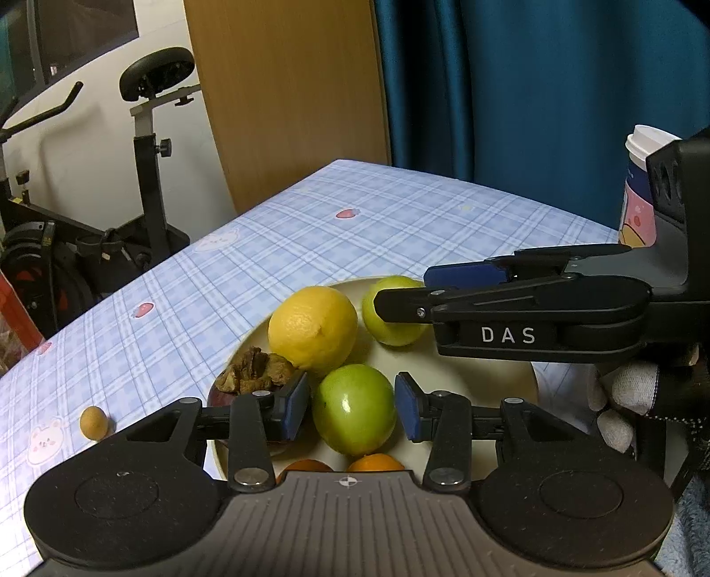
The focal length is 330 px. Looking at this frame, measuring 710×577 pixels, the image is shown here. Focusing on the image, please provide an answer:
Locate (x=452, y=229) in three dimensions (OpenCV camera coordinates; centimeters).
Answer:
(11.2, -7.0, 33.2)

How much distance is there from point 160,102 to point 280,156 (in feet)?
1.474

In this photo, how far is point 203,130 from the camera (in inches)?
38.16

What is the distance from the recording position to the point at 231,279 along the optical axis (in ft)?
1.054

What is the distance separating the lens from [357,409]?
0.134 m

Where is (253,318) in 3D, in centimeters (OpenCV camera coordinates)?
(-7.9, 1.9, 27.2)

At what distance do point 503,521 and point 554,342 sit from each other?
3.32 inches

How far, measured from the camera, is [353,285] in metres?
0.244

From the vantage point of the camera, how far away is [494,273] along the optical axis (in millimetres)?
185

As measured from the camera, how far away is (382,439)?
0.446 feet

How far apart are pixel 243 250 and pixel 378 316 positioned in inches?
9.13

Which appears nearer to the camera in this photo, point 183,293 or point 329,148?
point 183,293

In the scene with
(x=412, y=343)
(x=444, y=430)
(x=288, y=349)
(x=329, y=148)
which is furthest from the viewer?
(x=329, y=148)

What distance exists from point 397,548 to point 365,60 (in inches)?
24.52

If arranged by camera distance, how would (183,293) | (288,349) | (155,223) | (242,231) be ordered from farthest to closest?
(155,223) → (242,231) → (183,293) → (288,349)

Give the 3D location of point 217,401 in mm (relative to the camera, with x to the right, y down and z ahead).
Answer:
(-64, 53, 150)

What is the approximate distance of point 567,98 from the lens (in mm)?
295

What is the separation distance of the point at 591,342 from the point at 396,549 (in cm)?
10.0

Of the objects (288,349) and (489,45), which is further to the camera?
(489,45)

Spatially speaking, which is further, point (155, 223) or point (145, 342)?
point (155, 223)

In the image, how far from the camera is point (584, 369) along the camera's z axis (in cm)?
18.2

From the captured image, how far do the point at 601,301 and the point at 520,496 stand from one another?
79mm

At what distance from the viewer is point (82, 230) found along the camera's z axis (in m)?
0.745
